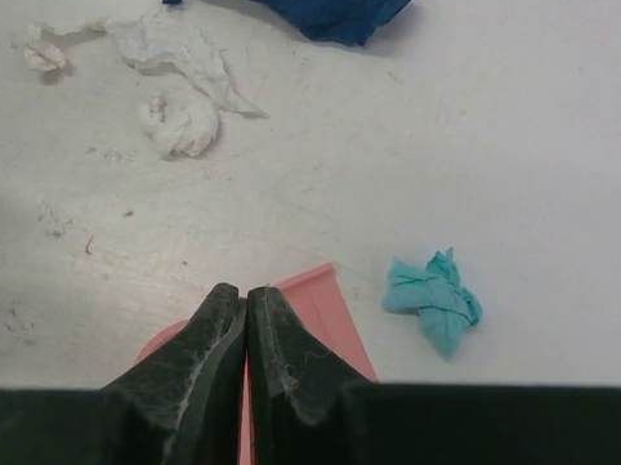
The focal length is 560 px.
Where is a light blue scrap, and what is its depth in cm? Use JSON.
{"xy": [433, 299], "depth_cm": 28.9}
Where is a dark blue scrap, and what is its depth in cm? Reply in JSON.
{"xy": [299, 0], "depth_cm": 33.9}
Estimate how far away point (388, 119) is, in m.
0.332
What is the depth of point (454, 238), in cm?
31.4
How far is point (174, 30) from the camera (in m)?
0.342
